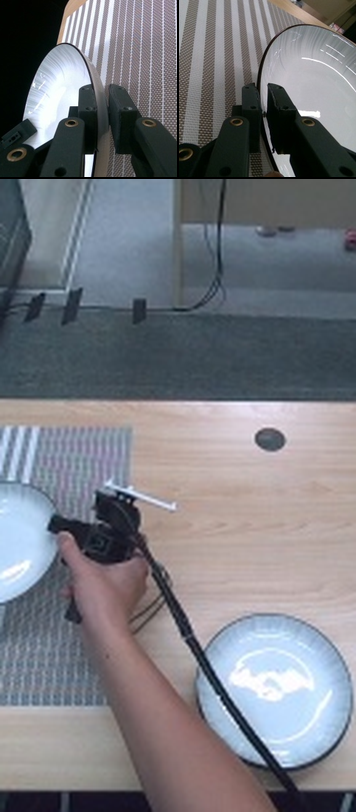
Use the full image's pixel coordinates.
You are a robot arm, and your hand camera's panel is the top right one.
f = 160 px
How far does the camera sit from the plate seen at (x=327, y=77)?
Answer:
Approx. 19 cm
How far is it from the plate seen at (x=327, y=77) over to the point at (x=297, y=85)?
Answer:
Approx. 5 cm
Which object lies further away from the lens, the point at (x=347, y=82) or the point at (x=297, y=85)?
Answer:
The point at (x=347, y=82)
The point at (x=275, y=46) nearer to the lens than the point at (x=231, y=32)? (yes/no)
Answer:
Yes
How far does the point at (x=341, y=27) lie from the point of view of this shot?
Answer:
Approx. 198 cm
